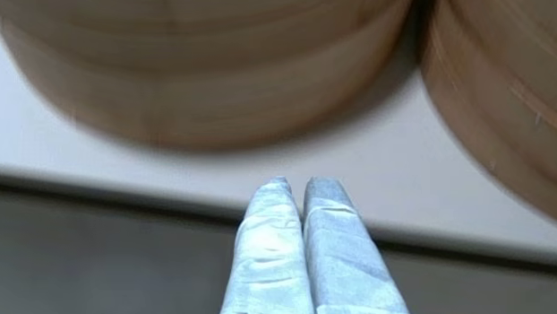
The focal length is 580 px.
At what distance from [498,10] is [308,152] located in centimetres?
11.4

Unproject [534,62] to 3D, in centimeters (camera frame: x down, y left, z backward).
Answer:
(-3.5, -9.7, -22.6)

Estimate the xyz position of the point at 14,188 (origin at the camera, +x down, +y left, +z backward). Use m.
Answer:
(0.018, 0.149, -0.317)

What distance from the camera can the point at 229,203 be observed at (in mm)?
291

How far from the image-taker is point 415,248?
0.976ft

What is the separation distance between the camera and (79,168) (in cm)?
29.7

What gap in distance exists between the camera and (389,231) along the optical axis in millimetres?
288

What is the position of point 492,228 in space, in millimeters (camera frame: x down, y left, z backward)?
(36, -106, -289)

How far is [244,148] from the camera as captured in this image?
0.299 m

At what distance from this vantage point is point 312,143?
0.308m

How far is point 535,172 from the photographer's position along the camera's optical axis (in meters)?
0.267

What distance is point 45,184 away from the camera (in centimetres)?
29.9

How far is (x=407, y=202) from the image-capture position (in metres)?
0.292

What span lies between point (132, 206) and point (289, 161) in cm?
8.9
